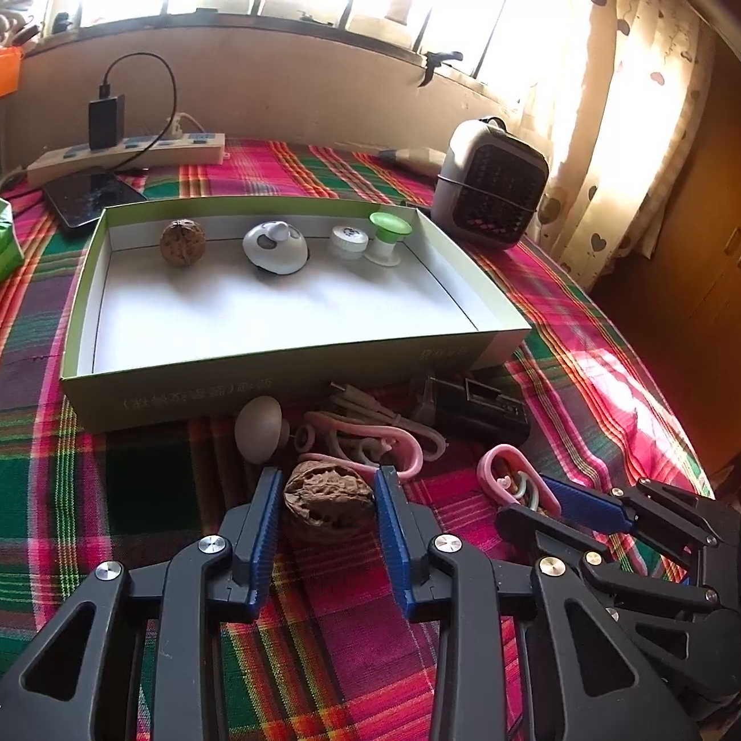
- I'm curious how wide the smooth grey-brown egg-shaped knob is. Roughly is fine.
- about 2 centimeters
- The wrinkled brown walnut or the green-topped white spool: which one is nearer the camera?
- the wrinkled brown walnut
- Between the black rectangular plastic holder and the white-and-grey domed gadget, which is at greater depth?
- the white-and-grey domed gadget
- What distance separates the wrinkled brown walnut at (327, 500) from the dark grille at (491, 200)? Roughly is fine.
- about 33 centimeters
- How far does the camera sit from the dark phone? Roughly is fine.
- about 23 centimeters
